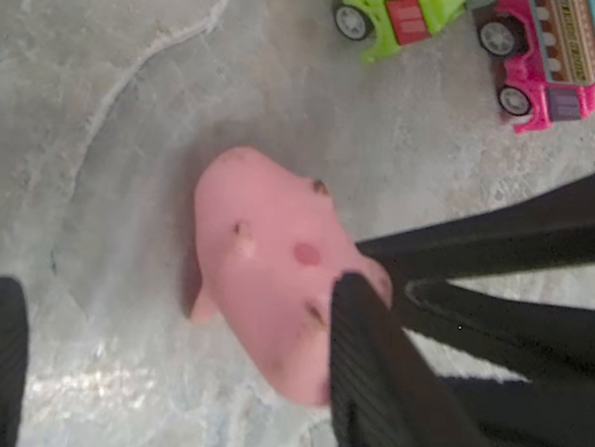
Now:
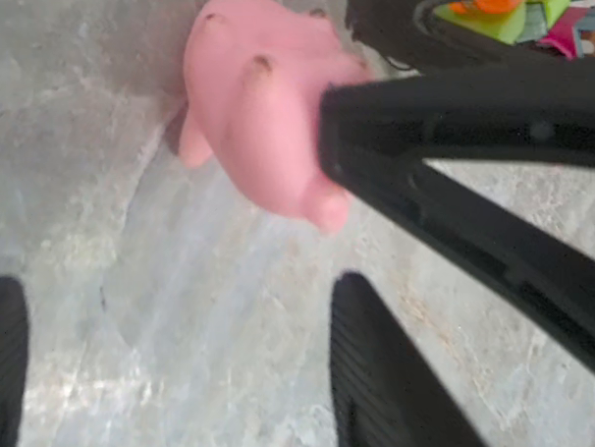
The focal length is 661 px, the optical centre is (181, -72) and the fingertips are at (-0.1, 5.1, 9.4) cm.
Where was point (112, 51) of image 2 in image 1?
[56, 25]
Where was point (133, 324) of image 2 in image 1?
[84, 287]
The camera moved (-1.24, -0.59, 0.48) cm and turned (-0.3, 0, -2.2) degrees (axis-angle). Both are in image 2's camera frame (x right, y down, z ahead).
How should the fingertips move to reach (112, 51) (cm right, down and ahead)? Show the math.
Same point in image 1: (56, 25)
Lens distortion: small
With the camera's turn undone = (56, 25) rotated by (0.3, 0, 2.2) degrees = (53, 17)
Disparity in x = 53 − 112 = -59 px
Pixels from centre = 53 − 181 = -128 px
Depth = (focal length × move right − pixels from centre × move ahead) / disparity = (661 × (-1.24) − (-128) × 0.48) / (-59) = (-819.64 − (-61.44)) / (-59) = -758.2 / (-59) = 12.9 cm
Right of the camera ≈ -1.3 cm
Down from the camera ≈ 2.2 cm
Offset = (right, down, depth) − fingertips = (-1.3, 2.2, 12.9) − (-0.1, 5.1, 9.4) = (-1.2, -2.9, 3.5) cm
Would closing now pinch that exact spot? no
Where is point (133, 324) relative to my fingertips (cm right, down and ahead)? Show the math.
Same point in image 1: (84, 287)
Lens distortion: small
With the camera's turn undone = (84, 287) rotated by (0.3, 0, 2.2) degrees = (71, 279)
Disparity in x = 71 − 133 = -62 px
Pixels from centre = 71 − 181 = -110 px
Depth = (focal length × move right − pixels from centre × move ahead) / disparity = (661 × (-1.24) − (-110) × 0.48) / (-62) = (-819.64 − (-52.8)) / (-62) = -766.84 / (-62) = 12.4 cm
Right of the camera ≈ -0.9 cm
Down from the camera ≈ 6.9 cm
Offset = (right, down, depth) − fingertips = (-0.9, 6.9, 12.4) − (-0.1, 5.1, 9.4) = (-0.8, 1.8, 3.0) cm
Would closing now pinch that exact spot? no
